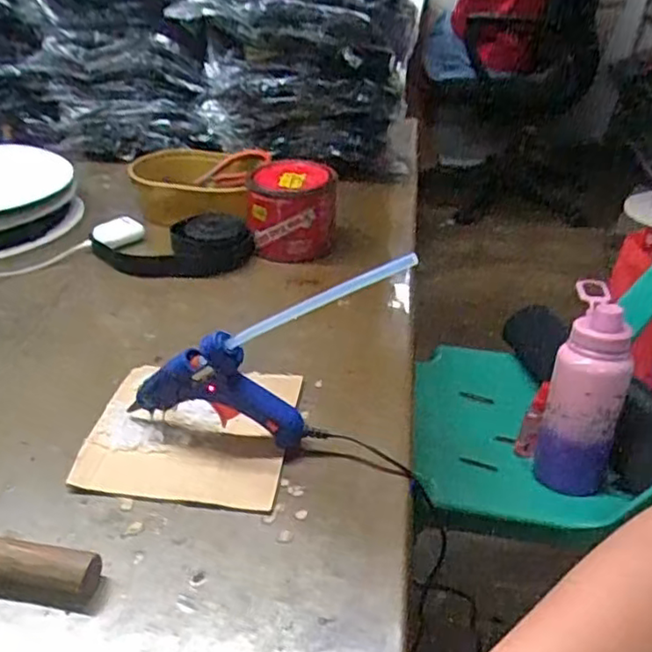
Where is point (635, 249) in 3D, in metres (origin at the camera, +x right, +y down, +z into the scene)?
(0.768, -0.181, 1.687)

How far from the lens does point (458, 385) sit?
1099 millimetres

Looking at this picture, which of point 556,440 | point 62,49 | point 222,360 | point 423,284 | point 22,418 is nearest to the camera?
point 222,360

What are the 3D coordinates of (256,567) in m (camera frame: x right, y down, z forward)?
(-0.047, 0.162, 0.415)

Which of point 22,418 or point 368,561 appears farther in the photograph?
point 22,418

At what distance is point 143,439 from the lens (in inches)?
19.95

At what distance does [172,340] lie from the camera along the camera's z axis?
2.120 ft

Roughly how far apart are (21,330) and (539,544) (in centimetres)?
66.7

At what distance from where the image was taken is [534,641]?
0.308 metres

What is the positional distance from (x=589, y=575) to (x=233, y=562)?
219mm

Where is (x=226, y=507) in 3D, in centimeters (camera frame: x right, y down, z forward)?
(-7.3, 13.2, 45.5)

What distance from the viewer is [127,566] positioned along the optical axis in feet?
1.350

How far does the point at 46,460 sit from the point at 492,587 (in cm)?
58.8

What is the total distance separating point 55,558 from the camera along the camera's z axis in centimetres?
38.6

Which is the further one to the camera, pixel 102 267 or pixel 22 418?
pixel 102 267

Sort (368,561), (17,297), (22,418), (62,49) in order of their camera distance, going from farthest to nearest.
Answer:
(62,49), (17,297), (22,418), (368,561)

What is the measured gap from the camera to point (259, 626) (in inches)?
14.81

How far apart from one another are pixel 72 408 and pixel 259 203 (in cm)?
33.3

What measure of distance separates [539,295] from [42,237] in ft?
6.584

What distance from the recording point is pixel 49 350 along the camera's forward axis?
0.641 meters

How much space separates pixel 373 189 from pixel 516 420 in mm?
426

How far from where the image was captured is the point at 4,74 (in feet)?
3.507

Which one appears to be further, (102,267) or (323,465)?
(102,267)
